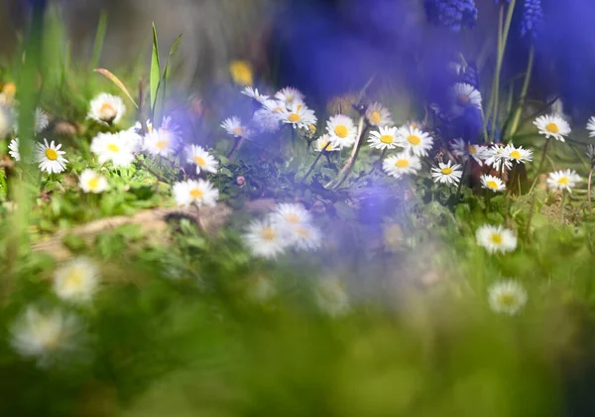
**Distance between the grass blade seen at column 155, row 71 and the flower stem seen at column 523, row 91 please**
approximately 0.261 m

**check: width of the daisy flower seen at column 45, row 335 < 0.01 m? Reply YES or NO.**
NO

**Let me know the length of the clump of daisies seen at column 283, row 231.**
approximately 0.036 m

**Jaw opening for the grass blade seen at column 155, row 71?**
approximately 0.006 m

